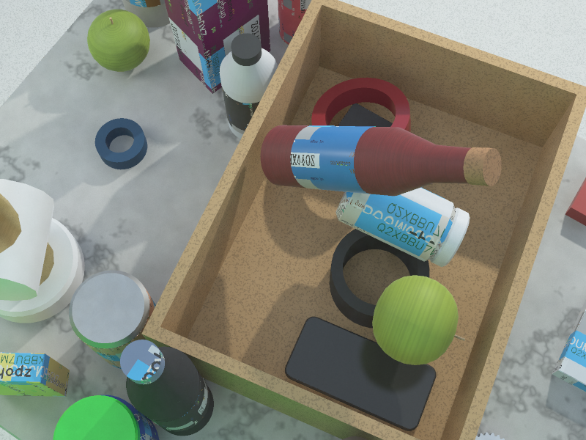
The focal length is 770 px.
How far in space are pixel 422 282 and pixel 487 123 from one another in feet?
0.881

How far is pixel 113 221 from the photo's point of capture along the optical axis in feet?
2.798

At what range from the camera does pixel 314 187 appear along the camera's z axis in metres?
0.723

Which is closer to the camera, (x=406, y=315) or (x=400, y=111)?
(x=406, y=315)

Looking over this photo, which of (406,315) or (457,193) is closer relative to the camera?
(406,315)

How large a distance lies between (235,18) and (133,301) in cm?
32.3

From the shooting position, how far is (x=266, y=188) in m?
0.863

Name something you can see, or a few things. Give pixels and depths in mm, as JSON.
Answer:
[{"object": "bottle", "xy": [370, 160], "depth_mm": 654}, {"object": "jar", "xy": [408, 222], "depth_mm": 728}]

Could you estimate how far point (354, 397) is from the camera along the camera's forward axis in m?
0.770

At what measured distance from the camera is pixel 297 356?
30.93 inches

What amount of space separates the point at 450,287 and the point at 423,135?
183 millimetres

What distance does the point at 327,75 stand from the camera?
3.006 ft

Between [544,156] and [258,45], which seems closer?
[258,45]

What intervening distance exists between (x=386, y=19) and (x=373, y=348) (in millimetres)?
341

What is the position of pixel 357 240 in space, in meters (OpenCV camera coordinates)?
(0.066, 0.021, 0.790)

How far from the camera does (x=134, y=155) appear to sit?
0.862 m

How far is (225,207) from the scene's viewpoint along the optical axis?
2.463ft

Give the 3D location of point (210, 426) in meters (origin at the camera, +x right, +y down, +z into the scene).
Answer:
(-0.082, 0.206, 0.772)
